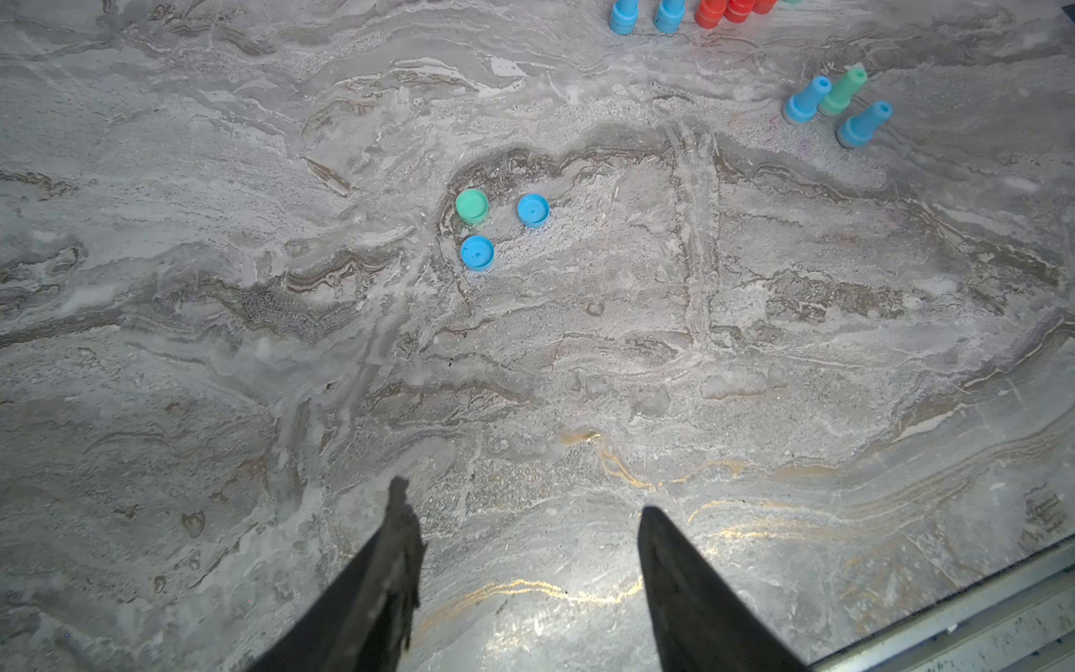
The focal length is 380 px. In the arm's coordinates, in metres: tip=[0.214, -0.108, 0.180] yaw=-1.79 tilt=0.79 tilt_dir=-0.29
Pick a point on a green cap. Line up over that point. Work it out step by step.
Green cap: pixel (471, 205)
Spot straight below the gripper: (511, 479)
Gap right in the image: about -0.035 m
Gap up in the image: about 0.195 m
Image right, in the arm's axes = (cos(yaw), sin(yaw)) = (cos(-1.79), sin(-1.79)) = (-0.217, -0.976)
Image up, in the arm's axes = (-sin(yaw), cos(yaw)) = (0.976, -0.217)
Move = gap right * image right + gap up * image up = -0.035 * (-0.217, -0.976) + 0.195 * (0.976, -0.217) = (0.198, -0.008) m
Goal = tip + move = (0.214, -0.108) + (0.198, -0.008) = (0.412, -0.116) m
Distance to move = sqrt(0.198^2 + (-0.008)^2) = 0.198 m
Already lined up (within 0.02 m)? 0.198 >= 0.02, so no
